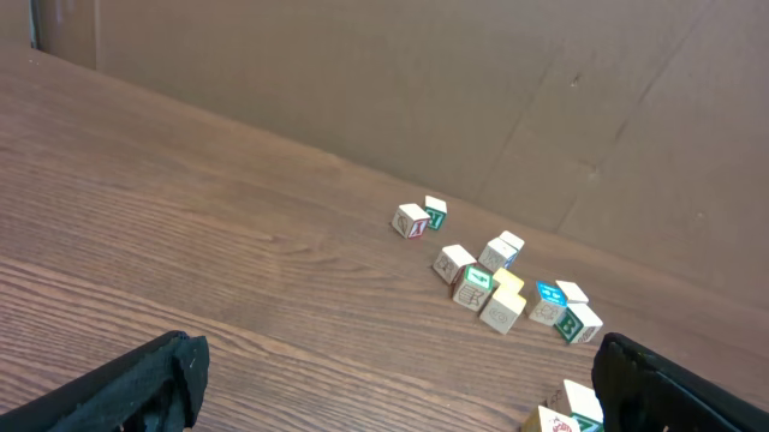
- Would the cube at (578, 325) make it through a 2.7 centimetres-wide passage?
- Nope.
